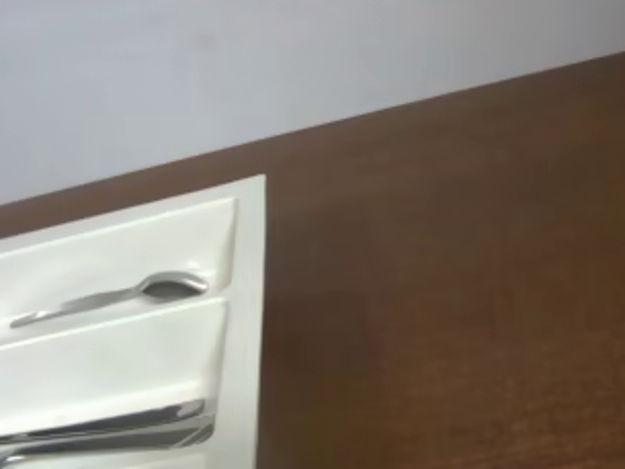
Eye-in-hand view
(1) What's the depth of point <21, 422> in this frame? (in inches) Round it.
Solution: 15 in or so.
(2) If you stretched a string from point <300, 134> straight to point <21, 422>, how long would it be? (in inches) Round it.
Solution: The distance is about 14 in.
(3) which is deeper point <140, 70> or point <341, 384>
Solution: Point <140, 70>.
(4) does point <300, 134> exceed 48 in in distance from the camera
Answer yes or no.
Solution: No.
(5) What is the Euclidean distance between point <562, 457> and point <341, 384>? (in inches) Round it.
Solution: 5 in
